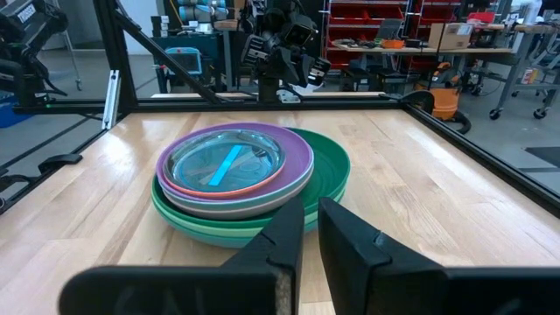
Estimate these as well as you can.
Operator: how far between the spot at pixel (509, 168) and the spot at pixel (428, 251)
In cm, please.
Robot: 26.1
Operator: Which sits further from the lens, the spot at pixel (445, 53) or the spot at pixel (43, 241)?
Robot: spot at pixel (445, 53)
Operator: What's the depth of the spot at pixel (457, 198) in this frame, in cm?
Robot: 36.0
Operator: What is the Euclidean distance between the spot at pixel (457, 198) and the spot at pixel (465, 257), in cm?
Robot: 11.1
Operator: Let me know the depth of the spot at pixel (428, 251). In cm, please.
Robot: 27.6
Operator: how far away is the spot at pixel (497, 99) from the camera in this shot
In cm, please.
Robot: 379.2
Operator: Does the spot at pixel (509, 168) fall at a range of less than 60 centimeters from the camera? Reply YES or NO.
Robot: YES
